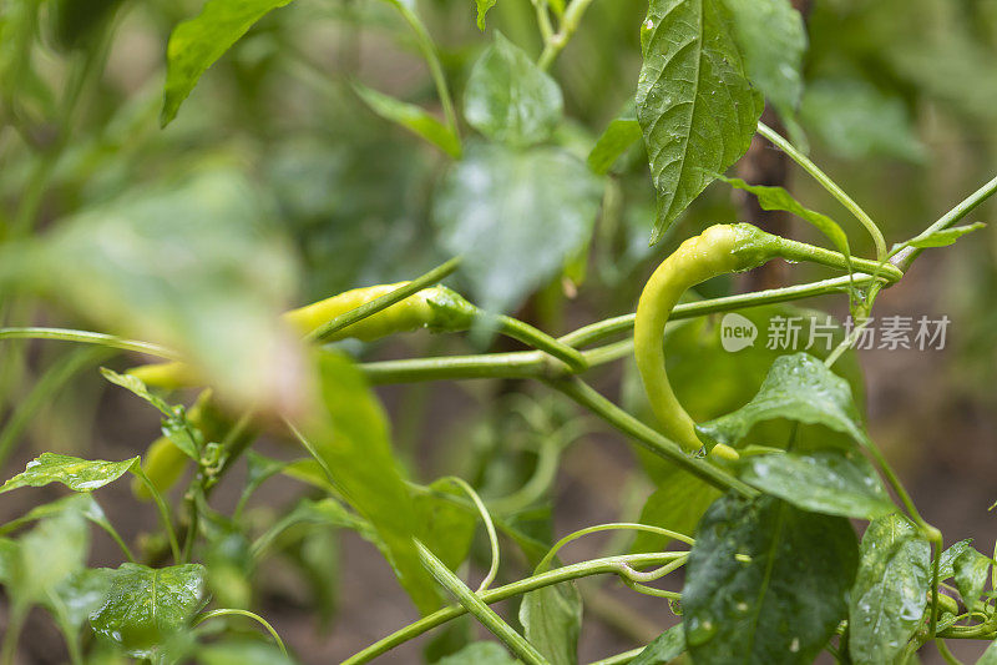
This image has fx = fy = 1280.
**Question:** I need the length of the curved stem at pixel column 828, row 186. (in cm) A rough figure will do.
**Answer:** The real-world length of the curved stem at pixel column 828, row 186 comes to approximately 5 centimetres.

**Question:** How far away from the viewer does the curved stem at pixel column 828, row 186 sit (cm)? A rough figure will do.
**Answer:** In this image, the depth of the curved stem at pixel column 828, row 186 is roughly 34 centimetres.

**Question:** How do the thin stem at pixel column 649, row 436 and the green leaf at pixel column 369, row 470 compare, which is closer to the camera?
**Answer:** Out of the thin stem at pixel column 649, row 436 and the green leaf at pixel column 369, row 470, closest to the camera is the green leaf.

